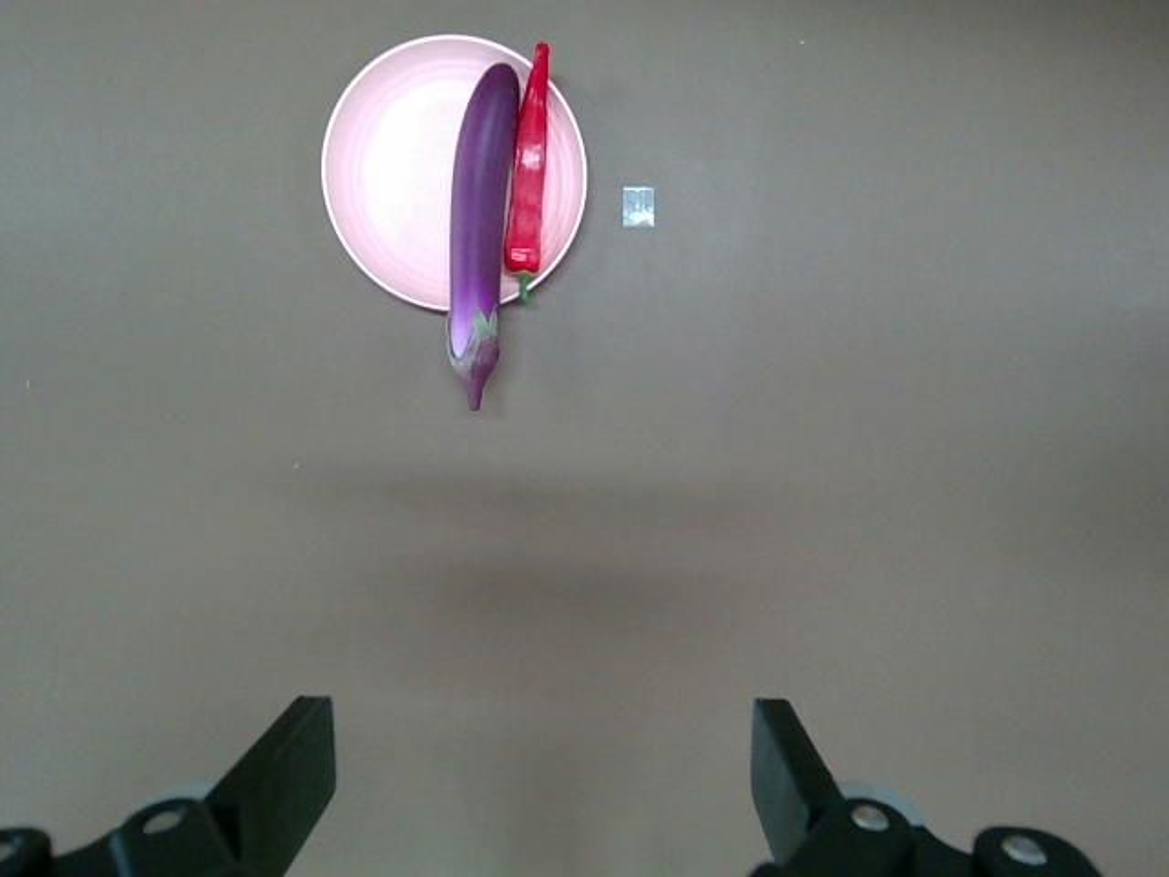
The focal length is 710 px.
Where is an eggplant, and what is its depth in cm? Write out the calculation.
Pixel: (484, 147)
Edge pixels: (465, 387), (491, 66)
Apparent span = sqrt((491 - 465)^2 + (387 - 66)^2) = 322 px
Real span ≈ 22.8 cm
Distance from the camera = focal length * real span / apparent span = 710 * 22.8 / 322 = 50.3 cm
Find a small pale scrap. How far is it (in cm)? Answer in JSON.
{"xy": [634, 196], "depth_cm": 55.0}
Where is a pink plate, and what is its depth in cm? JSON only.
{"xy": [388, 159], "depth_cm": 53.9}
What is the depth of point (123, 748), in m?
0.621
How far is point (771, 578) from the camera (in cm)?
60.2
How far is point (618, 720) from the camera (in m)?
0.622
